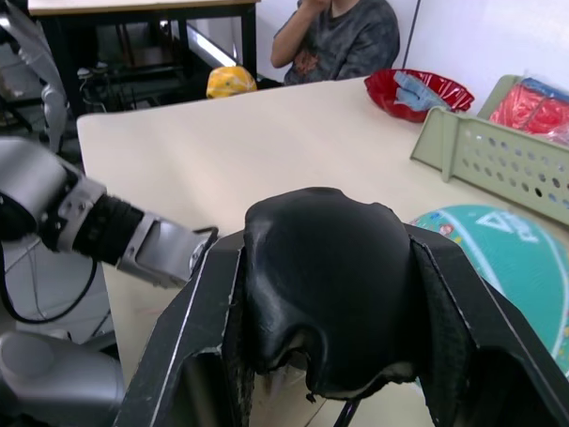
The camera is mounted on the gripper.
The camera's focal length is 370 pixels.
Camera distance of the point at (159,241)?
33.5 centimeters

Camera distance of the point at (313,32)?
124.3 centimeters

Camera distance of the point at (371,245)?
7.0 centimeters

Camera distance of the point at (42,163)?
30.4 centimeters

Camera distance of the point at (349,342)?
6.1 centimeters

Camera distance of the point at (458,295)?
6.1 centimeters

